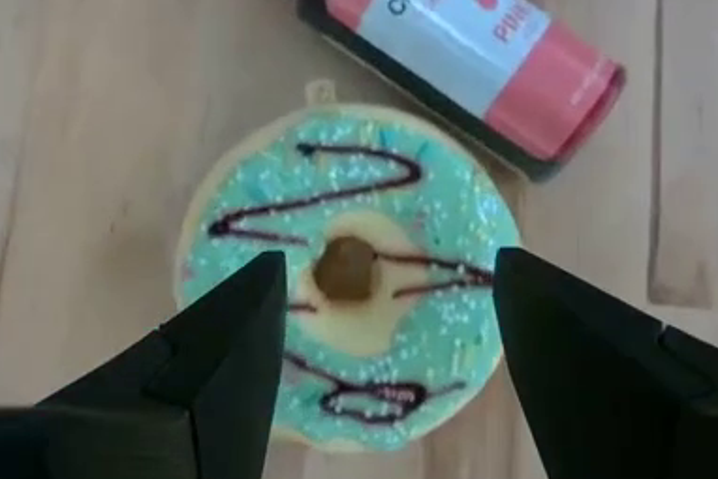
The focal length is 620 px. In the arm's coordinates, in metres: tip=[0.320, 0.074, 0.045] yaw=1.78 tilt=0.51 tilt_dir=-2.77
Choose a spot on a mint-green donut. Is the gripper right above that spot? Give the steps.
Mint-green donut: pixel (348, 282)
Where the gripper would land: (406, 282)
Error right in the picture: about -0.013 m
Error up in the picture: about 0.000 m
Picture right, in the arm's axes = (cos(yaw), sin(yaw)) = (cos(1.78), sin(1.78)) = (-0.208, 0.978)
Picture up, in the arm's axes = (-sin(yaw), cos(yaw)) = (-0.978, -0.208)
Move = error right * picture right + error up * picture up = -0.013 * (-0.208, 0.978) + 0.000 * (-0.978, -0.208) = (0.003, -0.013) m
New position = tip + move = (0.320, 0.074) + (0.003, -0.013) = (0.323, 0.061) m
Distance to move = sqrt(0.003^2 + (-0.013)^2) = 0.013 m
Lined up (within 0.02 m)? 0.013 < 0.02, so yes
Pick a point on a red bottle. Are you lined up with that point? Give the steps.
Red bottle: pixel (444, 15)
Where the gripper would land: (406, 282)
Error right in the picture: about 0.008 m
Error up in the picture: about 0.059 m
Picture right, in the arm's axes = (cos(yaw), sin(yaw)) = (cos(1.78), sin(1.78)) = (-0.208, 0.978)
Picture up, in the arm's axes = (-sin(yaw), cos(yaw)) = (-0.978, -0.208)
Move = error right * picture right + error up * picture up = 0.008 * (-0.208, 0.978) + 0.059 * (-0.978, -0.208) = (-0.059, -0.004) m
New position = tip + move = (0.320, 0.074) + (-0.059, -0.004) = (0.261, 0.070) m
Distance to move = sqrt((-0.059)^2 + (-0.004)^2) = 0.059 m
Lined up (within 0.02 m)? 0.059 >= 0.02, so no
